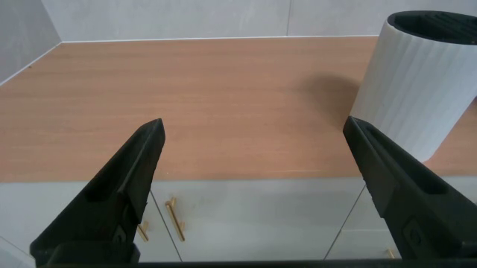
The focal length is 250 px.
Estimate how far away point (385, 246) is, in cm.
65.4
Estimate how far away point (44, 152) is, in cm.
43.6
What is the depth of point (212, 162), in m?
0.408
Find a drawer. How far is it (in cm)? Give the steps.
Pixel: (270, 219)
Edge pixels: (165, 222), (345, 218)
Size in the image = sqrt((345 - 165)^2 + (222 - 218)^2) = 180 px
Physical size ≈ 39.4 cm
Depth = focal length * physical size / size in the image = 250 * 39.4 / 180 = 54.7 cm
